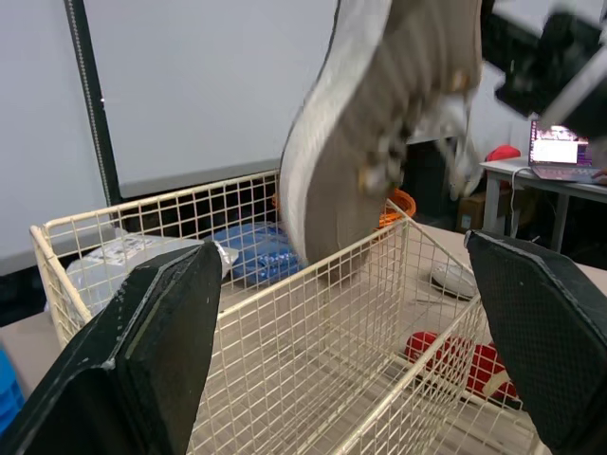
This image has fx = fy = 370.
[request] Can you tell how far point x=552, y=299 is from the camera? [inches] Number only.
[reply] 2.6
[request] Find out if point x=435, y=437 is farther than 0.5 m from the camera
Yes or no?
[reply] no
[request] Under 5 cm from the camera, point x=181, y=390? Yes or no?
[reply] no
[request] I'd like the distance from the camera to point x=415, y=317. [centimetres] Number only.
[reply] 47.2
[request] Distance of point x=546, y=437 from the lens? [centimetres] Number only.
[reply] 6.9
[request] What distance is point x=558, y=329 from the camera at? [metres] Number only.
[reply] 0.064
